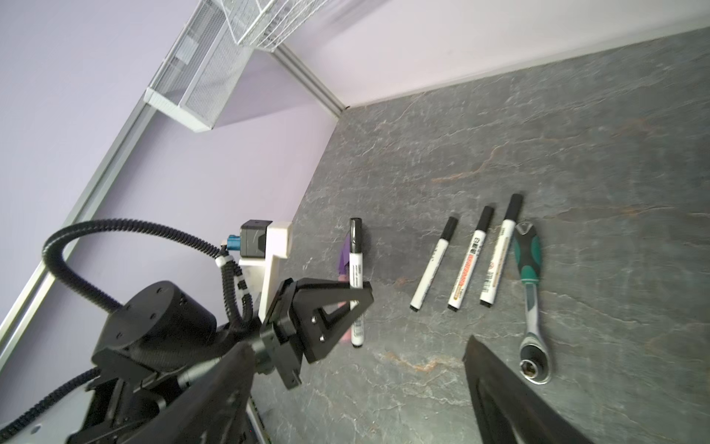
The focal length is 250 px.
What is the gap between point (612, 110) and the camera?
288 millimetres

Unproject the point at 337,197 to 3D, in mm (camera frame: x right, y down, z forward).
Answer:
(-47, -42, 596)

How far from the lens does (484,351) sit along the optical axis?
0.297 ft

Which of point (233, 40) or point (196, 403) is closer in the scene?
point (196, 403)

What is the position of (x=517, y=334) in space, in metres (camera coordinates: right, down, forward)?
(0.173, 0.120, 0.268)

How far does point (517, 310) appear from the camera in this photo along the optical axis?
0.905 ft

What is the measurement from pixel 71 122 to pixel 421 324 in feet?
2.22

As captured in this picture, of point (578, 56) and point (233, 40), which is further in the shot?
point (233, 40)

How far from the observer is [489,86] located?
1.374 feet

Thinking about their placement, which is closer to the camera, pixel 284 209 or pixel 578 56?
pixel 578 56

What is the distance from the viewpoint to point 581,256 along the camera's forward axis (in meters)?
0.26

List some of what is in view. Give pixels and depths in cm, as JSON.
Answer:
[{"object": "green-handled ratchet wrench", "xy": [531, 292], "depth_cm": 26.8}]

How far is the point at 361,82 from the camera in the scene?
632mm

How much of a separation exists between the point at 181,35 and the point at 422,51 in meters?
0.46

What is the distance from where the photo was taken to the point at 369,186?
52.9 centimetres

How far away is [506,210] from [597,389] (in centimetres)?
18.4

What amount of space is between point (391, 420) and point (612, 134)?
0.41m

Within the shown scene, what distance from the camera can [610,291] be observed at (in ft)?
0.77
